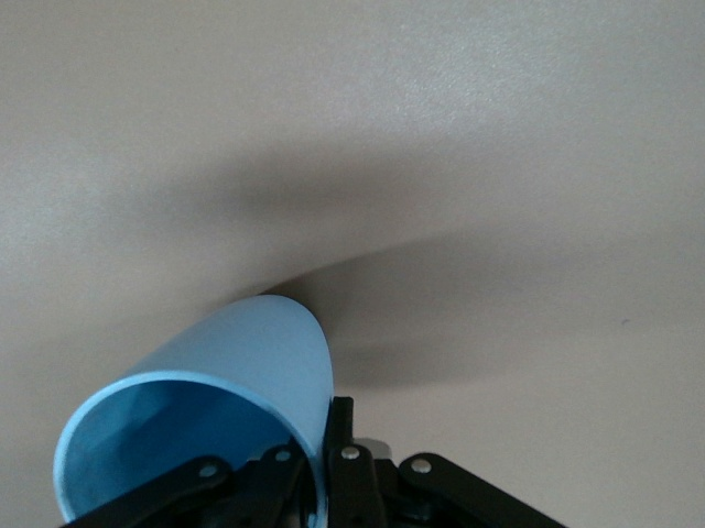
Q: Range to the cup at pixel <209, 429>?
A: 7.1 inches
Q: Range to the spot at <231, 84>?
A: 7.2 inches
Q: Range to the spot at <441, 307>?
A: 8.2 inches
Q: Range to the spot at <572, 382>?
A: 8.4 inches
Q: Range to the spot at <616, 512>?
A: 9.3 inches
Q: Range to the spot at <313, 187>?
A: 7.7 inches
